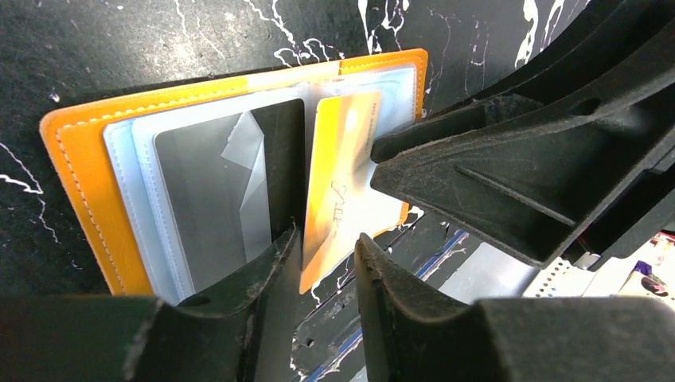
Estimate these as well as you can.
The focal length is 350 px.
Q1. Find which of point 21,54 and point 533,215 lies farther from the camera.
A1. point 533,215

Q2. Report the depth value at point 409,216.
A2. approximately 9.4 in

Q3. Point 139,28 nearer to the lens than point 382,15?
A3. yes

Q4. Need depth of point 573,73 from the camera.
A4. approximately 5.6 in

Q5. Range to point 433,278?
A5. approximately 12.5 in

